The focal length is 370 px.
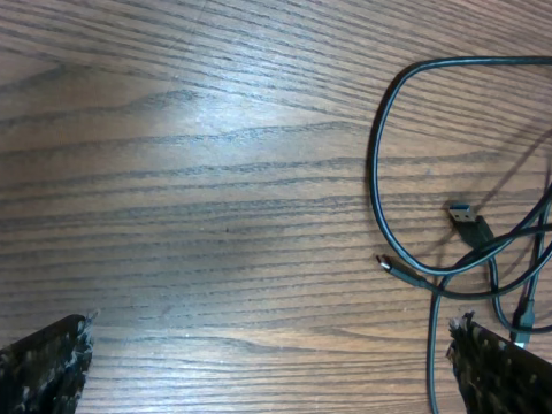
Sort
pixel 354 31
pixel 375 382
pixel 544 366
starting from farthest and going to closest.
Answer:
1. pixel 375 382
2. pixel 354 31
3. pixel 544 366

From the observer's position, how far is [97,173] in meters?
0.167

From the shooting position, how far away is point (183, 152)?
176 millimetres

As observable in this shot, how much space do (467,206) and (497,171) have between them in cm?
3.1

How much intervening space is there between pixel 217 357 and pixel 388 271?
0.363 ft

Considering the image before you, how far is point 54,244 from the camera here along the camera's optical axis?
0.550ft

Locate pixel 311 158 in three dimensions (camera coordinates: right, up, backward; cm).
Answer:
(1.8, 2.5, -19.5)

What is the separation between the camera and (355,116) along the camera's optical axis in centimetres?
19.7

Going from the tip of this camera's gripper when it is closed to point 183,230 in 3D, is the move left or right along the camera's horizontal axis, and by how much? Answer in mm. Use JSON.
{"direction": "left", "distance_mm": 45}

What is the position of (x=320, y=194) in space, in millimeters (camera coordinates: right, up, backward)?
(24, 7, -202)

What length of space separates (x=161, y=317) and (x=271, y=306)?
0.059m

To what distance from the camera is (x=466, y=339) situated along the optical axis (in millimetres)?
90

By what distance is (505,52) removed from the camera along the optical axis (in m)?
0.216

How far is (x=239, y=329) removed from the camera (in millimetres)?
205

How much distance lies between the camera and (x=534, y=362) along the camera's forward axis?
70mm

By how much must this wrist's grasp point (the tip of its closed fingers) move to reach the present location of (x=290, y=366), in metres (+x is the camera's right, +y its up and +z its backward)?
(0.009, -0.060, -0.126)

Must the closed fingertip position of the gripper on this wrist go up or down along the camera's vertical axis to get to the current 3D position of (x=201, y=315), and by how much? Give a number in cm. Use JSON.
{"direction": "down", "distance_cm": 2.3}

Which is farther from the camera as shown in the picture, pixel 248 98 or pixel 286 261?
pixel 286 261

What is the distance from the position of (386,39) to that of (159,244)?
0.155 m

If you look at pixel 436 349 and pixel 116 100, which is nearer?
pixel 116 100

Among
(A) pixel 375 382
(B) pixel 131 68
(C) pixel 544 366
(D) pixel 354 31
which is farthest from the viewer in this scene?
(A) pixel 375 382

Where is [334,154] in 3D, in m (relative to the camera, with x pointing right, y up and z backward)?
(0.031, 0.028, -0.199)

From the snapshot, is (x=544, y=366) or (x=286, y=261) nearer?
(x=544, y=366)

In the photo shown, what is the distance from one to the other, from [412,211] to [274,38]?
12.4cm

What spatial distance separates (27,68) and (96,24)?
3.3cm

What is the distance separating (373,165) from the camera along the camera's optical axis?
0.666 ft

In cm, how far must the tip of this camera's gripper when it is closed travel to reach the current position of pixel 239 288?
10.7
